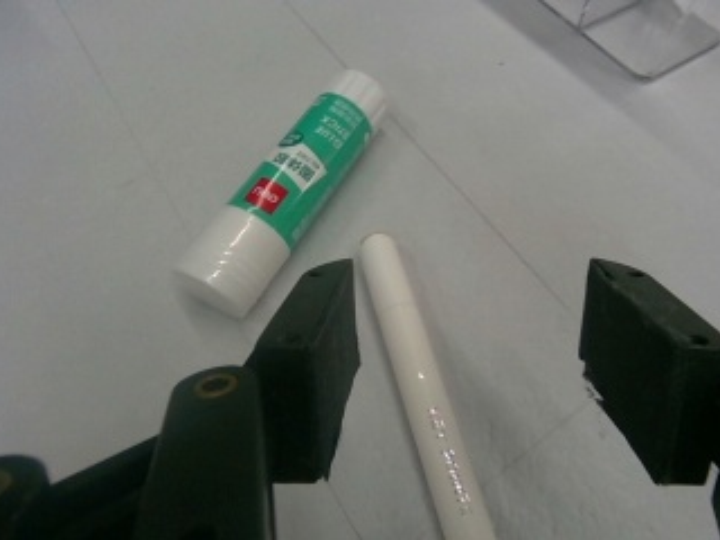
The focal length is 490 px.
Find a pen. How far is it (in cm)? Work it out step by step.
Location: (424, 381)
Edge pixels: (401, 397), (441, 384)
Span in pixels = sqrt((441 - 401)^2 + (397 - 384)^2) = 42 px
Actual span ≈ 1.2 cm
Depth = focal length * actual span / span in pixels = 490 * 1.2 / 42 = 14.0 cm
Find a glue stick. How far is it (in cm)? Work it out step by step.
Location: (289, 187)
Edge pixels: (257, 166), (316, 215)
Span in pixels = sqrt((316 - 257)^2 + (215 - 166)^2) = 77 px
Actual span ≈ 2.4 cm
Depth = focal length * actual span / span in pixels = 490 * 2.4 / 77 = 15.3 cm
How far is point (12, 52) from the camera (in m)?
0.218
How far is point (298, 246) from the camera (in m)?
0.172
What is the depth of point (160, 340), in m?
0.156
